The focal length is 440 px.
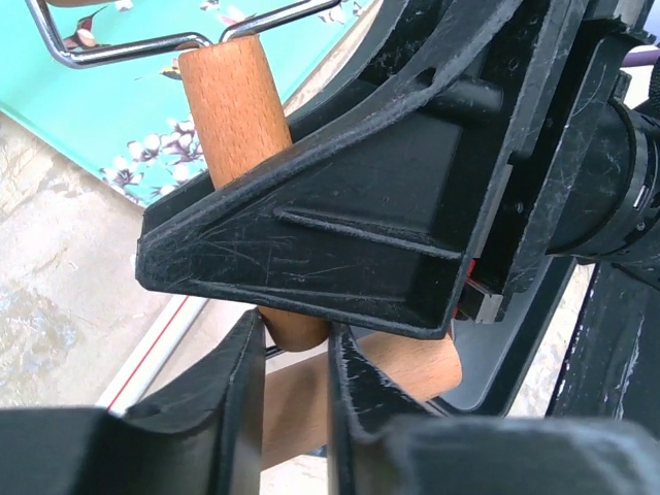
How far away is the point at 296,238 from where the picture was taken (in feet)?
0.353

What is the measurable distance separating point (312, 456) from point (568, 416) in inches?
10.03

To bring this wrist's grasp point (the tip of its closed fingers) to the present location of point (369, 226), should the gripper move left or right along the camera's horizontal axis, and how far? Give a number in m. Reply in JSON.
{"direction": "right", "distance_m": 0.020}

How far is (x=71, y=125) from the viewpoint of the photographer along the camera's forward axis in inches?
16.40

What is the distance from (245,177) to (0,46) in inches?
18.85

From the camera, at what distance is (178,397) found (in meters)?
0.079

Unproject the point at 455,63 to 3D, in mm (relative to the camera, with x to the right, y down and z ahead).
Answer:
(27, -40, 97)

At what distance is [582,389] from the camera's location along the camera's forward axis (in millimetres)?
444

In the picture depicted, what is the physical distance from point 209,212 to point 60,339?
0.338m

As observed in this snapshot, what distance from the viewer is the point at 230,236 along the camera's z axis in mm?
103

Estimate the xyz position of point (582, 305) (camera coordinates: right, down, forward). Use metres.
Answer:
(0.272, 0.063, 0.479)

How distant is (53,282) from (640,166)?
413 mm

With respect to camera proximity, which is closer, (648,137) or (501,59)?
(501,59)

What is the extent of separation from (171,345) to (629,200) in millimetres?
328

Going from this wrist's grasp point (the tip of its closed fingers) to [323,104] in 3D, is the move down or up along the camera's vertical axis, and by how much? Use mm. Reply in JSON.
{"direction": "up", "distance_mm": 68}

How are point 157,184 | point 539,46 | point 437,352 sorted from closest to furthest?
point 539,46 < point 437,352 < point 157,184

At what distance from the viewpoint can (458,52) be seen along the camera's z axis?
97 millimetres

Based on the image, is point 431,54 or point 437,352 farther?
point 437,352

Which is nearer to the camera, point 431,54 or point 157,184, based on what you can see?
point 431,54

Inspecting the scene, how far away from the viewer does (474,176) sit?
109mm

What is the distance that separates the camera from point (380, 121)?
99 mm

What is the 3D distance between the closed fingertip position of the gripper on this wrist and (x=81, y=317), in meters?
0.301

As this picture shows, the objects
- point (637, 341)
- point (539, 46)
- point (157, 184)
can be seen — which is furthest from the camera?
point (637, 341)

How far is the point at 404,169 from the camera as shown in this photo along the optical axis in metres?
0.110

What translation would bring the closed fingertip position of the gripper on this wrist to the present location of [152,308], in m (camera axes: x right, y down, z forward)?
(-0.146, 0.028, 0.237)

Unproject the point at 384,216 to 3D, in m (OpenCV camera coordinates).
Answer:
(0.014, -0.008, 0.113)

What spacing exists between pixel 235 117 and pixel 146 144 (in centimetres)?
36.4
